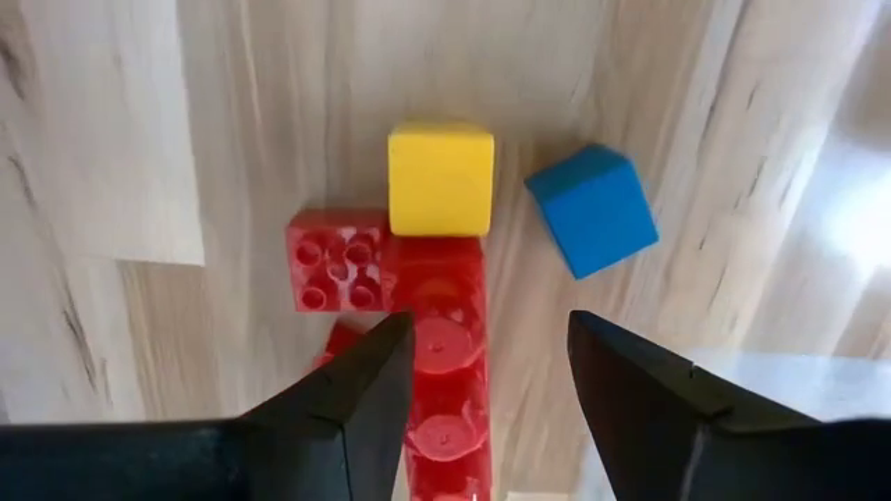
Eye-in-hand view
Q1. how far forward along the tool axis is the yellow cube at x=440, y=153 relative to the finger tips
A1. approximately 0.035 m

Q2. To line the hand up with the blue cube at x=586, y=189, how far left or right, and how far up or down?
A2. 0.029 m right, 0.025 m up

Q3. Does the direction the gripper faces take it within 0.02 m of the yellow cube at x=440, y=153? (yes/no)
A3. no

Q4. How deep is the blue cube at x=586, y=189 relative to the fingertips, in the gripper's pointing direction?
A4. approximately 0.037 m

